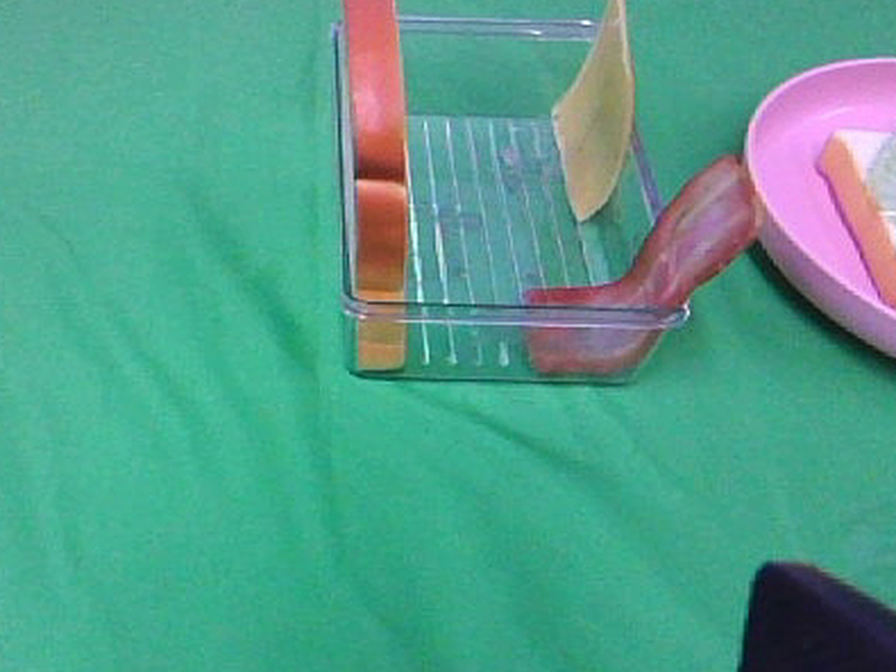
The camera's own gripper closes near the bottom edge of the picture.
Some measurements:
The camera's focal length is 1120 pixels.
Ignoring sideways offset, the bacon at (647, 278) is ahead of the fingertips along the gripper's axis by 0.318 m.
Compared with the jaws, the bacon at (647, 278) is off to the right.
